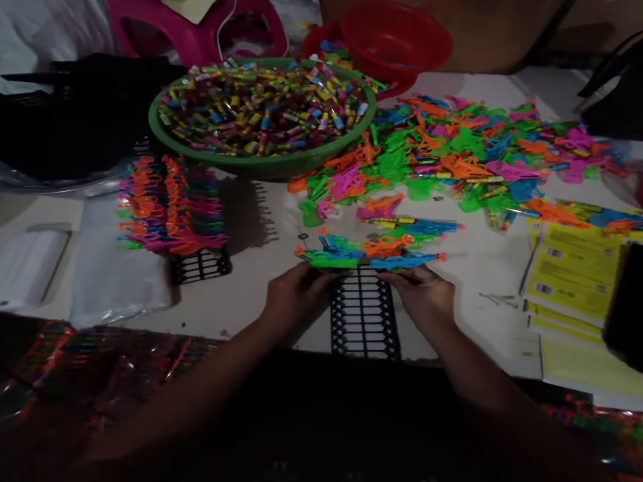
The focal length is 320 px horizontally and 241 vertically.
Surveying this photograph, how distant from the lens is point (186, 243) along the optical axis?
42.3cm

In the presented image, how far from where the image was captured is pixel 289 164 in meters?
0.451

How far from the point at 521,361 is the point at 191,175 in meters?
0.542

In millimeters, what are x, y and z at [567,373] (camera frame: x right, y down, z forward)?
(293, 204, 402)

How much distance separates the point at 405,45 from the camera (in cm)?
59.3

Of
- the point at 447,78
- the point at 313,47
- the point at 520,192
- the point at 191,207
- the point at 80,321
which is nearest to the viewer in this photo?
the point at 191,207

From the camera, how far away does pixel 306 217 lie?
51.9 centimetres

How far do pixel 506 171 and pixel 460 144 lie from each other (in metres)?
0.100

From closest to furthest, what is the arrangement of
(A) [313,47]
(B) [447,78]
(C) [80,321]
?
1. (C) [80,321]
2. (A) [313,47]
3. (B) [447,78]

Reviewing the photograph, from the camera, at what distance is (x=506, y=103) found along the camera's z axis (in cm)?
65.3

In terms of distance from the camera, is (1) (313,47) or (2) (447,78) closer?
(1) (313,47)

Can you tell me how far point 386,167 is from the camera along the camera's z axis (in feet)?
1.703

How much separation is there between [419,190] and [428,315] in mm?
279

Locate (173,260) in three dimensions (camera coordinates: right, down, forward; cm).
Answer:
(-21.7, 3.5, 47.7)

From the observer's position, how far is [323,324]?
441mm

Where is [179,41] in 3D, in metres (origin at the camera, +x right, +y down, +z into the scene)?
(-0.265, -0.490, 0.532)

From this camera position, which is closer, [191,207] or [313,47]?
[191,207]

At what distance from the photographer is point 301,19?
0.809 m

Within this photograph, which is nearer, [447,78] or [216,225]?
[216,225]

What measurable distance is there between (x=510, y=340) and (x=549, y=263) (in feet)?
0.534

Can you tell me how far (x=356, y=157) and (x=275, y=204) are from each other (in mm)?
180

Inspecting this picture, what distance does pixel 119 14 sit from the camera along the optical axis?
0.556m

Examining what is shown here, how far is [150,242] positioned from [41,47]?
1.951 feet
